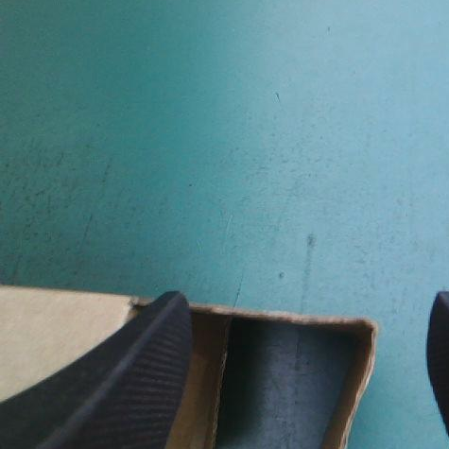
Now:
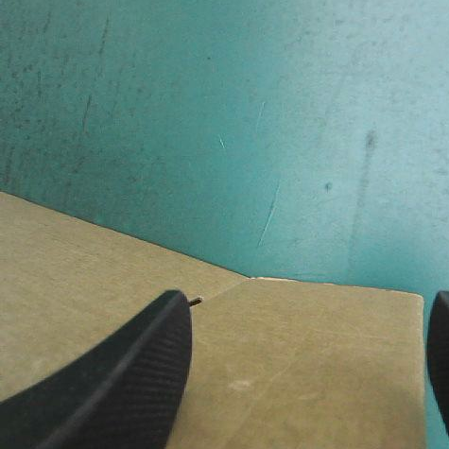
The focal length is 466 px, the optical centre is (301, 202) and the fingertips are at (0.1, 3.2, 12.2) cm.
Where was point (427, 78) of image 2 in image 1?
[347, 198]
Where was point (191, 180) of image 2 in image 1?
[173, 275]
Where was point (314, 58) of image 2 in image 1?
[268, 184]
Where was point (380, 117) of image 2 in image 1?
[316, 224]
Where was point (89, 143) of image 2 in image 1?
[88, 250]
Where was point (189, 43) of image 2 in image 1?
[174, 175]
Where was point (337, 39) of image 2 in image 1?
[284, 172]
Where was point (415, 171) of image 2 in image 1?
[343, 262]
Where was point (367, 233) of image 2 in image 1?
[311, 310]
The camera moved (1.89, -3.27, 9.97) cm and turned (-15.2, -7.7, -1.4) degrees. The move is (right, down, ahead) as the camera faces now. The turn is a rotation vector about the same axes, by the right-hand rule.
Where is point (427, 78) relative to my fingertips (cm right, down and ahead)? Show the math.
Match in image 1: (347, 198)
Lens distortion: small
Without the rotation = (347, 198) rotated by (15.2, 7.7, 1.4) degrees = (417, 71)
Shift in x = 417 - 427 = -10 px
Pixels from centre = 417 - 301 = 116 px
Depth = (focal length * move right - pixels from centre * move ahead) / shift = (466 * 1.89 - 116 * 9.97) / (-10) = (880.74 - 1156.52) / (-10) = -275.78 / (-10) = 27.6 cm
Right of the camera = (x - centre x) * depth / focal length = (427 - 301) * 27.6 / 466 = 7.5 cm
Down from the camera = (y - centre y) * depth / focal length = (78 - 202) * 27.6 / 466 = -7.3 cm
Offset = (right, down, depth) - fingertips = (7.5, -7.3, 27.6) - (0.1, 3.2, 12.2) = (7.4, -10.5, 15.4) cm
Would the fingertips close on that exact spot? no
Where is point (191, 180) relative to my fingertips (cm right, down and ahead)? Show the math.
Match in image 1: (173, 275)
Lens distortion: small
Without the rotation = (173, 275) rotated by (15.2, 7.7, 1.4) degrees = (239, 148)
Shift in x = 239 - 191 = 48 px
Pixels from centre = 239 - 301 = -62 px
Depth = (focal length * move right - pixels from centre * move ahead) / shift = (466 * 1.89 - (-62) * 9.97) / 48 = (880.74 - (-618.14)) / 48 = 1498.88 / 48 = 31.2 cm
Right of the camera = (x - centre x) * depth / focal length = (191 - 301) * 31.2 / 466 = -7.4 cm
Down from the camera = (y - centre y) * depth / focal length = (180 - 202) * 31.2 / 466 = -1.5 cm
Offset = (right, down, depth) - fingertips = (-7.4, -1.5, 31.2) - (0.1, 3.2, 12.2) = (-7.5, -4.7, 19.0) cm
Would the fingertips close on that exact spot? no
